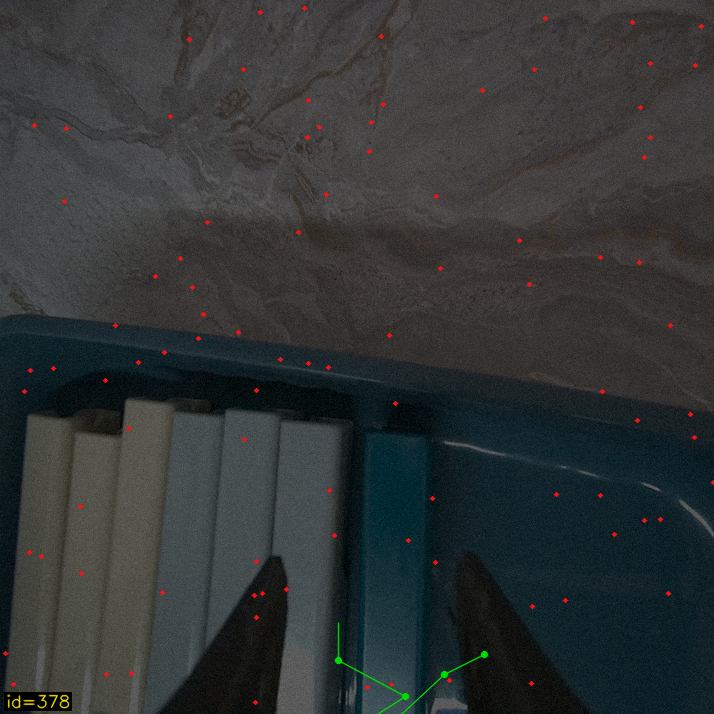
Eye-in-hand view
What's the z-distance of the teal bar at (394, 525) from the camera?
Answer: 155 mm
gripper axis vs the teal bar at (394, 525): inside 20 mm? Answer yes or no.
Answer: No
